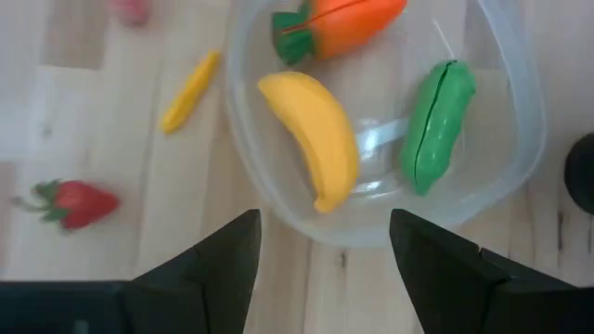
(1) Which of the spot at pixel (487, 70) and the green pod at (434, 125) is at the greater distance from the camera?
Solution: The spot at pixel (487, 70)
(2) Which object has the greater depth, the banana at (314, 151) or the spot at pixel (333, 287)?
Solution: The spot at pixel (333, 287)
(3) the depth at the carrot at (342, 22)? Spell it out.
Solution: One hundred seventy-seven millimetres
(4) How far off is the spot at pixel (473, 103) from whoever took this picture? Spell it out.
Solution: Two hundred fifteen millimetres
